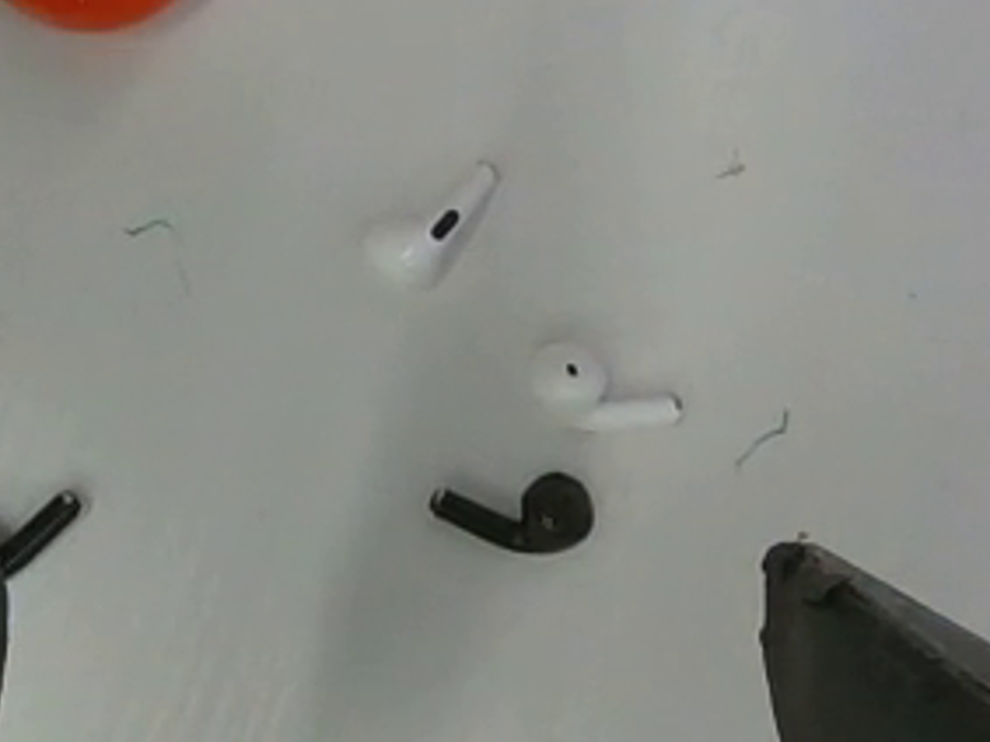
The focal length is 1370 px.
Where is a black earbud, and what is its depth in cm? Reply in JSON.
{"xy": [557, 502], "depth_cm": 27.7}
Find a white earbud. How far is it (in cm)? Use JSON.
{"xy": [411, 253], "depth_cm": 27.6}
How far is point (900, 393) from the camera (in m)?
0.293
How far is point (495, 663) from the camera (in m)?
0.279
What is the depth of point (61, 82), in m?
0.281
